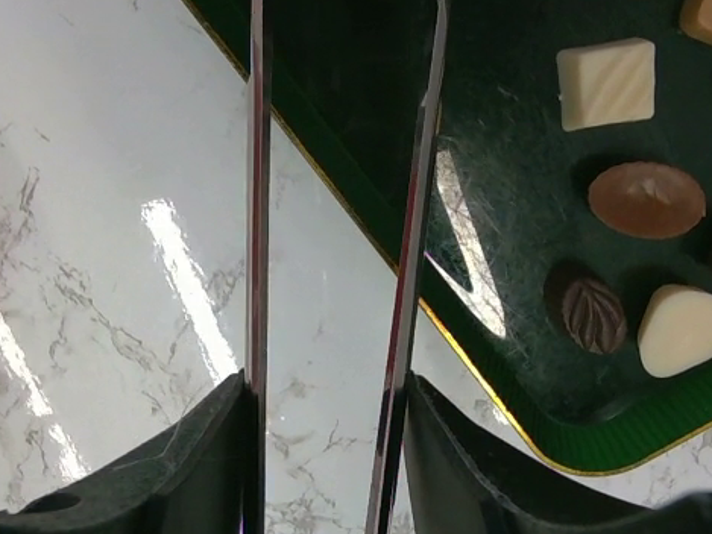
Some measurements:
Q1. After a quarter turn to the left, which edge would the cream-white chocolate near column 688, row 326 be closer to, the top or bottom?
(a) bottom (b) top
A1. (b) top

Q2. If the gripper is at the image centre, which way, right or left, must it move in the image to get away from the brown chocolate near column 644, row 199?
(a) right (b) left
A2. (b) left

